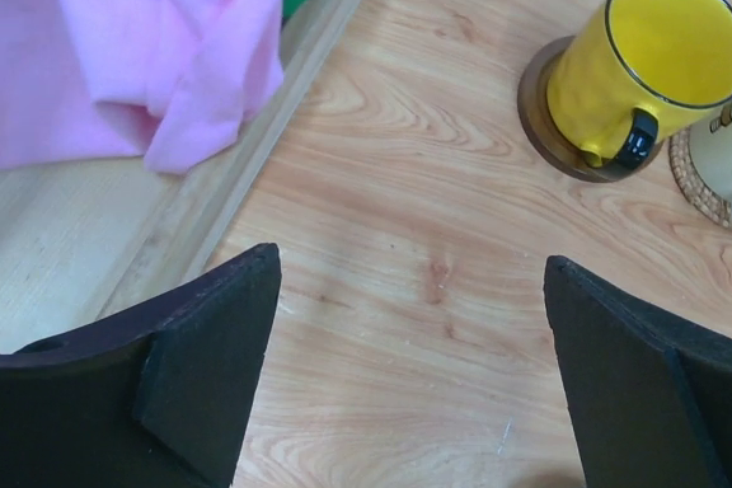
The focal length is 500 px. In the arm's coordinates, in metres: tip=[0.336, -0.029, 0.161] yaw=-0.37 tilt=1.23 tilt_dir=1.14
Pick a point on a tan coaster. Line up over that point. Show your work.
Tan coaster: at (694, 189)
Going straight down, the gripper lands at: (363, 319)
Offset right in the picture ≈ 0.227 m
Offset up in the picture ≈ 0.099 m
Picture right, in the arm's axes = (cos(yaw), sin(yaw)) = (cos(-0.37), sin(-0.37)) = (0.932, -0.362)
Picture up, in the arm's axes = (-sin(yaw), cos(yaw)) = (0.362, 0.932)
Move = offset right × picture right + offset up × picture up = 0.227 × (0.932, -0.362) + 0.099 × (0.362, 0.932) = (0.247, 0.010) m
New position = tip + move = (0.336, -0.029) + (0.247, 0.010) = (0.583, -0.019) m
Length of the move = √(0.247² + 0.010²) = 0.247 m
Already lined up (within 0.02 m)? 0.247 ≥ 0.02, so no
